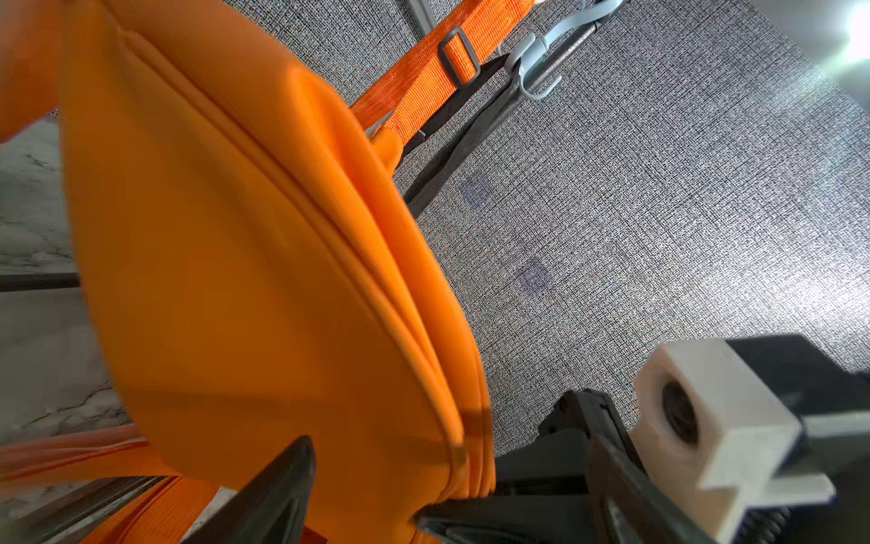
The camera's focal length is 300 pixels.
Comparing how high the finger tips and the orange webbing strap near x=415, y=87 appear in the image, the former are lower.
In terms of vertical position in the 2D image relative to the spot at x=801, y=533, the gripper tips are further up.
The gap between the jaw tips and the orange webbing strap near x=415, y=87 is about 238 mm.
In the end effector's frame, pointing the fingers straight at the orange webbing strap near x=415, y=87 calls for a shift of 23 mm left and 105 mm up.
